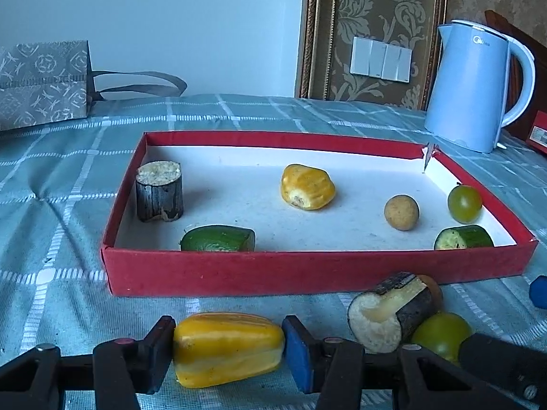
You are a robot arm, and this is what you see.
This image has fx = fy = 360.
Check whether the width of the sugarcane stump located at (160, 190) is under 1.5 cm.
no
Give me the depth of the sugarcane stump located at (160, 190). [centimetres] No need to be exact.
It's roughly 24 cm from the lens.
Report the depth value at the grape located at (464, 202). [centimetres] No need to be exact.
It's 27 cm away.
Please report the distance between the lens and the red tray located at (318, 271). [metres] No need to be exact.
Estimated at 0.19 m.
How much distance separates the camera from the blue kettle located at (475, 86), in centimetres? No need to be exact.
Somewhere near 47 cm.
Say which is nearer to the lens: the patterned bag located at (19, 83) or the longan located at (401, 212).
It's the longan.
